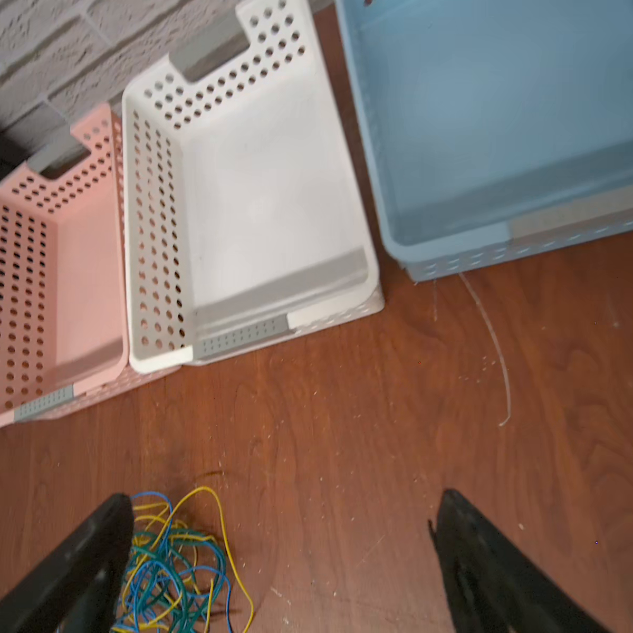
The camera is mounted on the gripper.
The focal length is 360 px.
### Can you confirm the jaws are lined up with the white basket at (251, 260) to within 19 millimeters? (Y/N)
N

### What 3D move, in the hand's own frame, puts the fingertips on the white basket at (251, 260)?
The gripper should go 35 millimeters to the left, 26 millimeters down and 268 millimeters forward.

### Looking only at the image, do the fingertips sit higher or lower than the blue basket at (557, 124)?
In the image, the fingertips appear lower than the blue basket at (557, 124).

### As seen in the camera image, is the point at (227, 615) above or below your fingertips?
In the camera image, the point at (227, 615) is below the fingertips.

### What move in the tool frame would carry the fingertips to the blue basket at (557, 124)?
In the end effector's frame, the offset from the fingertips to the blue basket at (557, 124) is 197 millimeters to the right, 86 millimeters up and 227 millimeters forward.

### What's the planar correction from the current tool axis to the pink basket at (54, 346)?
To center the pink basket at (54, 346) on the tool axis, the gripper moves 289 millimeters to the left and 146 millimeters down.

